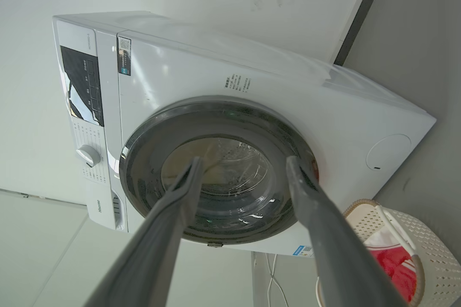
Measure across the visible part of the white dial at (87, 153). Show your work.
Real span ≈ 5.3 cm
Opposite edges: (80, 147), (97, 163)
Span in pixels = sqrt((97 - 80)^2 + (163 - 147)^2) = 23 px
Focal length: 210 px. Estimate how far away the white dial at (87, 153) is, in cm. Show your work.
Distance = focal length * real span / span in pixels = 210 * 5.3 / 23 = 48.4 cm
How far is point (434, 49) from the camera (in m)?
0.54
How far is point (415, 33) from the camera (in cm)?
60.1
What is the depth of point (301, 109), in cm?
44.5
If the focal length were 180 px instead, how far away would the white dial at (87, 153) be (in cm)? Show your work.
Distance = focal length * real span / span in pixels = 180 * 5.3 / 23 = 41.5 cm
